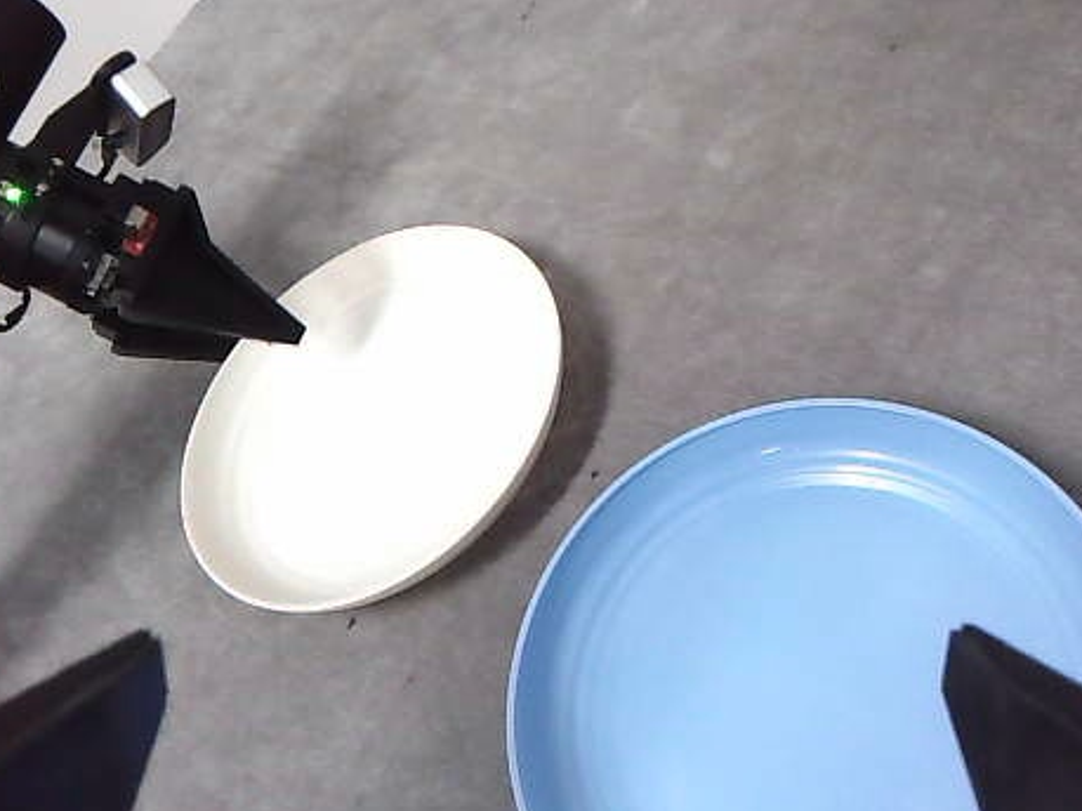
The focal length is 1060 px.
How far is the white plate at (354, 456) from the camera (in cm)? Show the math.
True size ≈ 19.5 cm
Edge pixels: (224, 586), (525, 257)
Apparent size = sqrt((525 - 224)^2 + (586 - 257)^2) = 446 px
Distance from the camera = focal length * true size / apparent size = 1060 * 19.5 / 446 = 46.3 cm
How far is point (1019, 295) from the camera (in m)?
0.39
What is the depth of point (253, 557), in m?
0.47
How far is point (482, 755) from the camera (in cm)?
39.2
